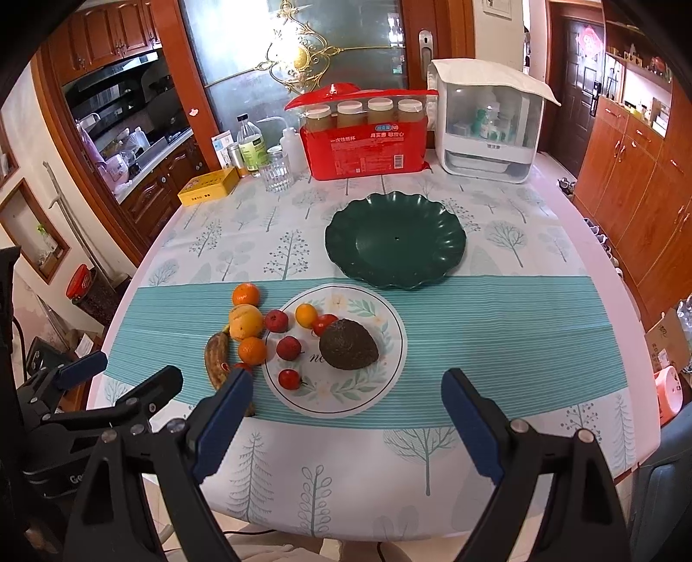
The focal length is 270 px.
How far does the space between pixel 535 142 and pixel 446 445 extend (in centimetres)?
64.9

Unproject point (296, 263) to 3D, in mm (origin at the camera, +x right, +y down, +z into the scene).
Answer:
(-88, -59, 452)

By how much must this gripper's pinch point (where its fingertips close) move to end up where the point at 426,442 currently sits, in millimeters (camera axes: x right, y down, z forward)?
(91, 132, 134)

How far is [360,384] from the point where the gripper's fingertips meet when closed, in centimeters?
20.2

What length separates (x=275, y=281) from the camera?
1.427 feet

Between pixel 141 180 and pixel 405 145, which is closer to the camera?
pixel 405 145

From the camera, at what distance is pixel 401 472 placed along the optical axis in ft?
0.810

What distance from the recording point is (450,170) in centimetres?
56.3

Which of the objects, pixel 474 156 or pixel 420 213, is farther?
pixel 474 156

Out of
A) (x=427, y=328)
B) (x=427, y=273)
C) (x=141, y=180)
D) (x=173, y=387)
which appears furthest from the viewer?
(x=141, y=180)

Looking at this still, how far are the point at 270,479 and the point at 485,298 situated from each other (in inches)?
15.32

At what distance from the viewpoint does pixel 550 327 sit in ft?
1.031

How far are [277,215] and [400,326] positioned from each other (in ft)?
1.204

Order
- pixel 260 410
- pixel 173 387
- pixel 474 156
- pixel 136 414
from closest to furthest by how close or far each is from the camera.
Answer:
pixel 136 414, pixel 173 387, pixel 260 410, pixel 474 156

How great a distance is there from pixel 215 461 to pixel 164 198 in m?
1.841

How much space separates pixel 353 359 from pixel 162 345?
0.352 meters

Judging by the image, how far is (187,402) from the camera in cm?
32.1

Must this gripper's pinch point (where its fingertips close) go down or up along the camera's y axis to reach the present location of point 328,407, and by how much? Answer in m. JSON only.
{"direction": "down", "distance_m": 0.098}

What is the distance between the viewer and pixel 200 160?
165.4cm

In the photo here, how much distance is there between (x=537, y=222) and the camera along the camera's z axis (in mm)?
444

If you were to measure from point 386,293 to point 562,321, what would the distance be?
296 mm

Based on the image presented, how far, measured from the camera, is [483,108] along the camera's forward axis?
42.0 cm

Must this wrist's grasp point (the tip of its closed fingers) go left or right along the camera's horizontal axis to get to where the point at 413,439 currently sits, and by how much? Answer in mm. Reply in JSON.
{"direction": "right", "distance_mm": 76}

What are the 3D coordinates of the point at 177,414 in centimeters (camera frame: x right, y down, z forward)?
(-25.6, 17.7, 31.0)

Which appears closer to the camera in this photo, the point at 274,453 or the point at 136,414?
the point at 136,414

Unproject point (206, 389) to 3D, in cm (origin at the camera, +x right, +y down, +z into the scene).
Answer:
(-20.7, 13.5, 33.3)

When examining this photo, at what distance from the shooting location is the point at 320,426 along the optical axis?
291mm
